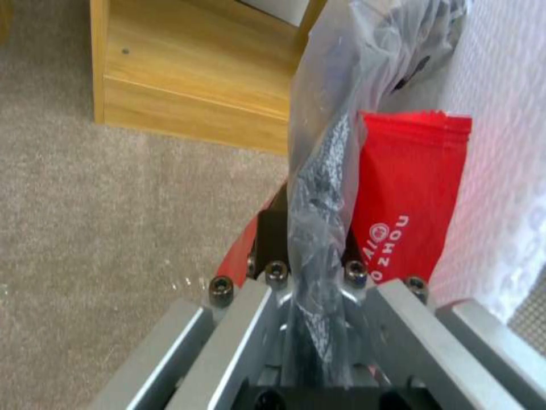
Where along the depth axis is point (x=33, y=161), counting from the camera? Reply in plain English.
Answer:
Looks like 18 inches.
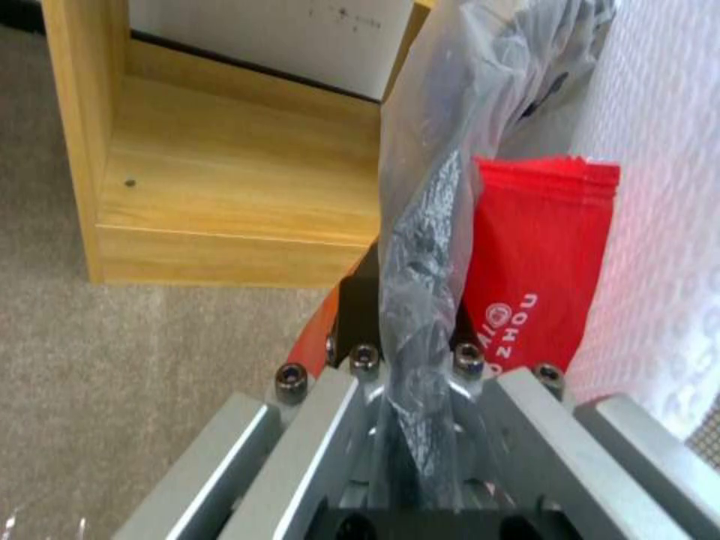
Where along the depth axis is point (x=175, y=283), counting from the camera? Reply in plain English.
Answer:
Looks like 22 inches.
